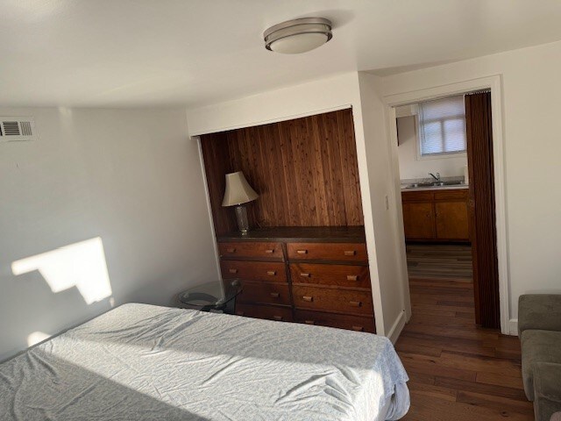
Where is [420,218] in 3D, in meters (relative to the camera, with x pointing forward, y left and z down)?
(5.63, -2.02, 0.12)

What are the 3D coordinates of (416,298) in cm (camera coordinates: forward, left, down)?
(397, -139, 90)

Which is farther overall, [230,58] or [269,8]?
[230,58]

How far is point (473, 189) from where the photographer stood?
305 centimetres

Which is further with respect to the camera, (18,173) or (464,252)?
(464,252)

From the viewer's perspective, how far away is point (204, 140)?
143 inches

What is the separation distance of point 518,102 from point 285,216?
2.11 m

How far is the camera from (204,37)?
4.90 feet

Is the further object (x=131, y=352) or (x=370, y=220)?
(x=370, y=220)

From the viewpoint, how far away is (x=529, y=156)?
2.70 metres

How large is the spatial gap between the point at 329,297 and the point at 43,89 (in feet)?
7.98

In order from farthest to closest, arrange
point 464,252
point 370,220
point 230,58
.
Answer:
point 464,252, point 370,220, point 230,58

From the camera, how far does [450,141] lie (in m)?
5.76

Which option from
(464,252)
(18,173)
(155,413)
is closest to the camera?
(155,413)

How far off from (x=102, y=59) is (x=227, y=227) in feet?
7.98

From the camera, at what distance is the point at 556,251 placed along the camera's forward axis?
9.01 feet

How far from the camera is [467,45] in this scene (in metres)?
2.25

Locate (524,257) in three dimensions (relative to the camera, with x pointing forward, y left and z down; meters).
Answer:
(2.86, -1.79, 0.34)

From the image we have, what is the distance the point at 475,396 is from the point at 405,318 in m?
1.07

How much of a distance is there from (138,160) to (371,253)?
191 centimetres

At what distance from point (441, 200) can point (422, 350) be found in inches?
116

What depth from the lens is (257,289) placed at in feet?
11.7

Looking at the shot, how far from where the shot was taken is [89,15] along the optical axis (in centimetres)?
115
